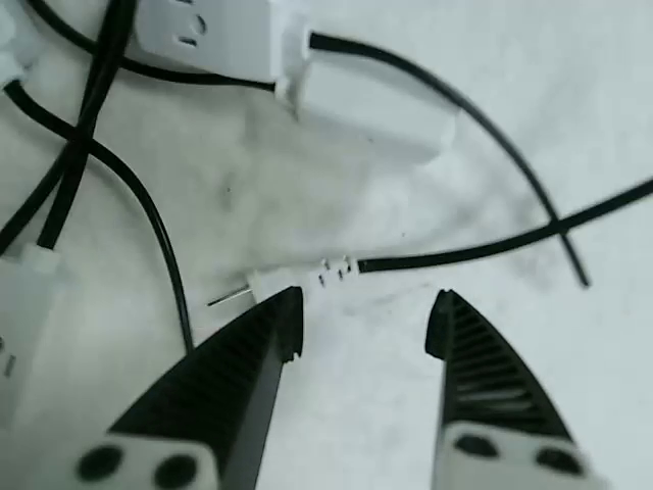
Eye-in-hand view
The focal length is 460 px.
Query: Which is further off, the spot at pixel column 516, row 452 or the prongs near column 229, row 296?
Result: prongs near column 229, row 296
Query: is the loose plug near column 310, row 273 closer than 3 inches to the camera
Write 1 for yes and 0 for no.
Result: 0
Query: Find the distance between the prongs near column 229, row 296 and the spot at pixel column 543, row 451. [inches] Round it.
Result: 5
